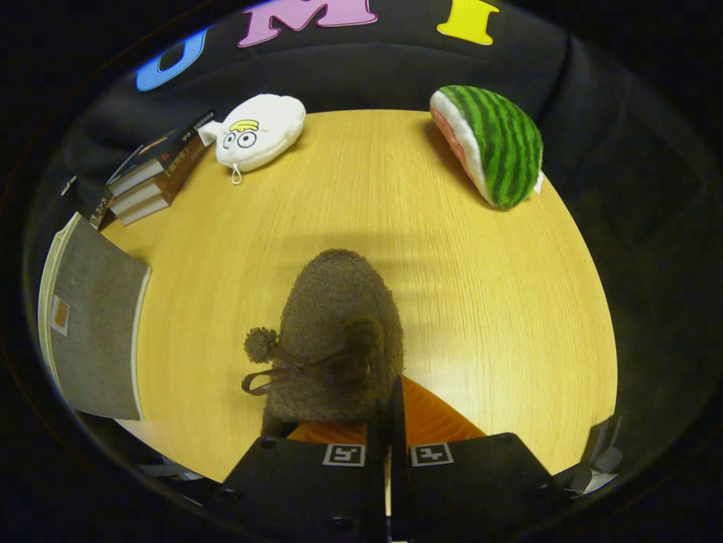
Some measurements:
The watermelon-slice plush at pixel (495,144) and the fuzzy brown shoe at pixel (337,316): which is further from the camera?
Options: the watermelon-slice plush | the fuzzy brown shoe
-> the watermelon-slice plush
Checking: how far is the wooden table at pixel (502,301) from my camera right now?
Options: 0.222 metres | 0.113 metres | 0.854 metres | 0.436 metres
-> 0.222 metres
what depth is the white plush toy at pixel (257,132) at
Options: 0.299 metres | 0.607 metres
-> 0.299 metres
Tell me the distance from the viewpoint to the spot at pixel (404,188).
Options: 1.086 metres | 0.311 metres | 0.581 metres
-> 0.311 metres
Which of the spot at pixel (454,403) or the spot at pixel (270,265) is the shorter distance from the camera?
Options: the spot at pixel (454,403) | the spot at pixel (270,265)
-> the spot at pixel (454,403)
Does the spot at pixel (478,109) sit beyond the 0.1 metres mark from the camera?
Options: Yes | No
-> Yes
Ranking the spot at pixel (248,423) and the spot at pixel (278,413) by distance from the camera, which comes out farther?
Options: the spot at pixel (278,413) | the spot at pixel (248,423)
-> the spot at pixel (248,423)
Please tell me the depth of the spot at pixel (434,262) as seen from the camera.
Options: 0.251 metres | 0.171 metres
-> 0.251 metres
